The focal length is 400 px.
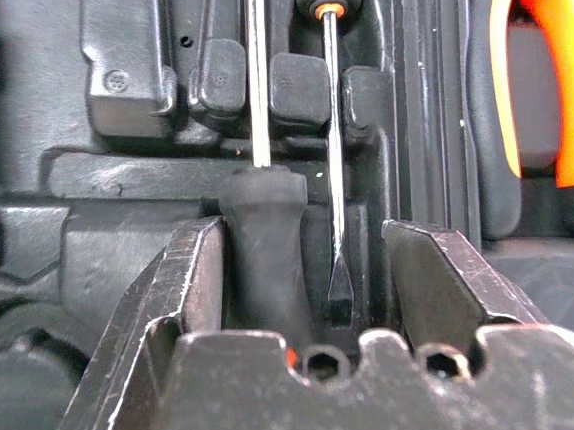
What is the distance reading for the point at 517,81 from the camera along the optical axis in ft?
0.41

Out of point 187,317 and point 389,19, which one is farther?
point 389,19

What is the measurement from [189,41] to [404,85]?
6.2 cm

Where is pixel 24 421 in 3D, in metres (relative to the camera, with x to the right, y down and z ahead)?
(-0.059, 0.046, 0.085)

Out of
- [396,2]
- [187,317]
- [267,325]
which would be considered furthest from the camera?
[396,2]

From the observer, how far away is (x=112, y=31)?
98mm

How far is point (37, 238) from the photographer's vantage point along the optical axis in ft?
0.32

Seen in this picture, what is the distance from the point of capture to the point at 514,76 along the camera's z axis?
4.92 inches

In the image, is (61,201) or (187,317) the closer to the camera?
(187,317)

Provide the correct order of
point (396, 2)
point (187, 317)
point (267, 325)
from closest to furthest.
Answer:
point (187, 317) < point (267, 325) < point (396, 2)

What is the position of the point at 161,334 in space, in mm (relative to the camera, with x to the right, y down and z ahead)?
(-19, 18, 58)

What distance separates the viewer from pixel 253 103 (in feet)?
0.35

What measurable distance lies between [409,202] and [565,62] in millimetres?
74

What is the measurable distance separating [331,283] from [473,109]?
6.6 cm

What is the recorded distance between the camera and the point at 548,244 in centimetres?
12.5

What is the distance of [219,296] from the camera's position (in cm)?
8.2

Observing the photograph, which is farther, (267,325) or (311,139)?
(311,139)

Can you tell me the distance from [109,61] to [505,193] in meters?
0.11

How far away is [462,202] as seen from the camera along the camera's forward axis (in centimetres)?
11.1

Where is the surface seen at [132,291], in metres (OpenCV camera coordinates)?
(-0.026, 0.013, 0.066)

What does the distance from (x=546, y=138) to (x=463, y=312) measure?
0.293ft

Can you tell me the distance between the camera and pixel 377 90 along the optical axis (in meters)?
0.11
